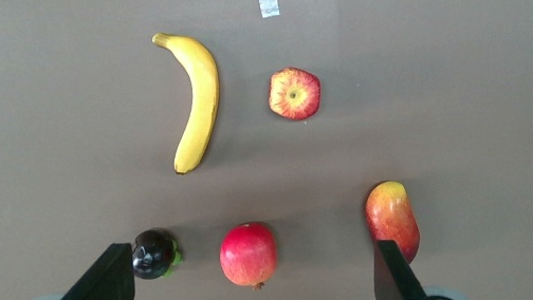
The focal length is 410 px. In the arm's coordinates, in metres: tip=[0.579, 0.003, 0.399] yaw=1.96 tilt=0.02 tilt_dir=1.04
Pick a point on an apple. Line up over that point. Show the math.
Apple: pixel (293, 95)
Spot straight below the gripper: (272, 111)
Error right in the image ≈ 0.028 m
Error up in the image ≈ 0.028 m
Image right, in the arm's axes = (cos(yaw), sin(yaw)) = (cos(1.96), sin(1.96)) = (-0.379, 0.925)
Image up, in the arm's axes = (-sin(yaw), cos(yaw)) = (-0.925, -0.379)
Move = error right · image right + error up · image up = 0.028 · (-0.379, 0.925) + 0.028 · (-0.925, -0.379) = (-0.037, 0.015) m
Target = tip + move = (0.579, 0.003) + (-0.037, 0.015) = (0.542, 0.018) m
Length of the move = √((-0.037)² + 0.015²) = 0.040 m
Already lined up (within 0.02 m)? 0.040 ≥ 0.02, so no
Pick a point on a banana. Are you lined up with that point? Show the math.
Banana: pixel (198, 101)
Spot straight below the gripper: (272, 111)
Error right in the image ≈ -0.095 m
Error up in the image ≈ 0.018 m
Image right, in the arm's axes = (cos(yaw), sin(yaw)) = (cos(1.96), sin(1.96)) = (-0.379, 0.925)
Image up, in the arm's axes = (-sin(yaw), cos(yaw)) = (-0.925, -0.379)
Move = error right · image right + error up · image up = -0.095 · (-0.379, 0.925) + 0.018 · (-0.925, -0.379) = (0.019, -0.095) m
Target = tip + move = (0.579, 0.003) + (0.019, -0.095) = (0.598, -0.092) m
Length of the move = √(0.019² + (-0.095)²) = 0.097 m
Lined up (within 0.02 m)? 0.097 ≥ 0.02, so no
